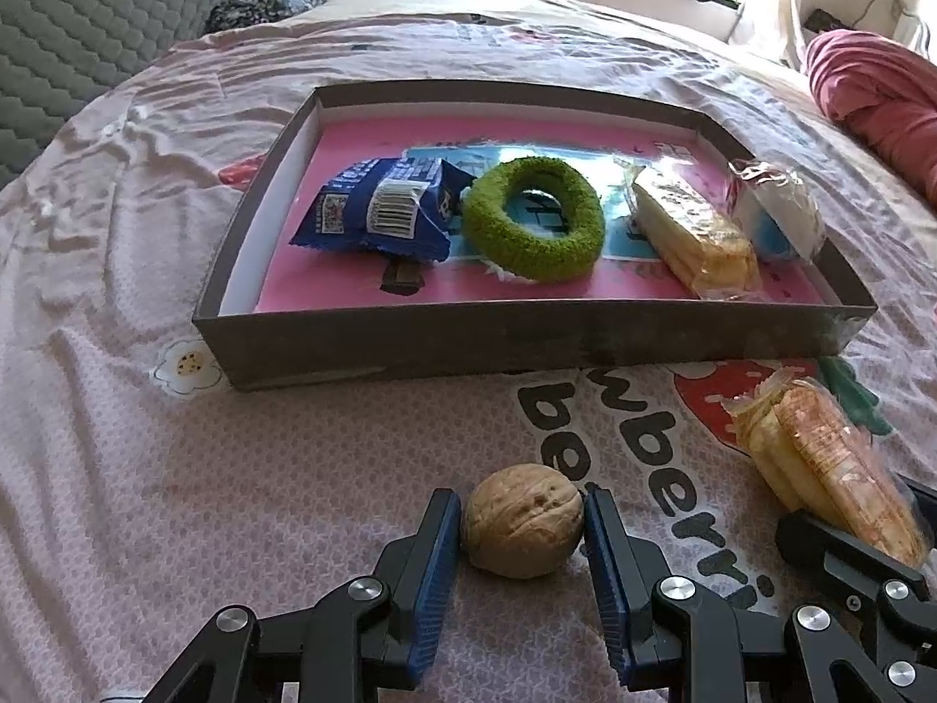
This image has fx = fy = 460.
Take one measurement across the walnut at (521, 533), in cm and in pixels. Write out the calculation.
True span ≈ 3.1 cm
Endpoints: (521, 465), (521, 578)
Span in the image = 578 - 465 = 113 px
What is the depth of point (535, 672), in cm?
10.1
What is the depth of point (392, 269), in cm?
18.2
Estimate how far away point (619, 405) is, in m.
0.164
